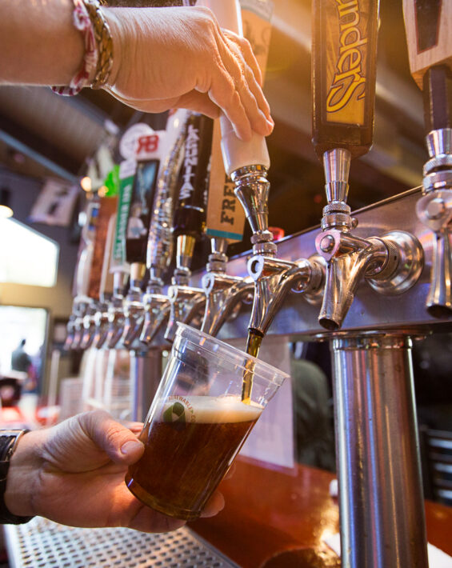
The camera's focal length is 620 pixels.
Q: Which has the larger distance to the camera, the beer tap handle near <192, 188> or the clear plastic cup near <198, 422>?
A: The beer tap handle
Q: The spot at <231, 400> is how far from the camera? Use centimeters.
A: ~44.1 cm
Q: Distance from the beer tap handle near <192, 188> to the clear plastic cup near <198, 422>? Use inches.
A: ~10.6 in
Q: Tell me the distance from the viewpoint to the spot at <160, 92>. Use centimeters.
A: ~47.1 cm
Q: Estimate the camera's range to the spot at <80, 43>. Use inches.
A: ~17.1 in
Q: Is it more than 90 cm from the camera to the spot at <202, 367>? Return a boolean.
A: False
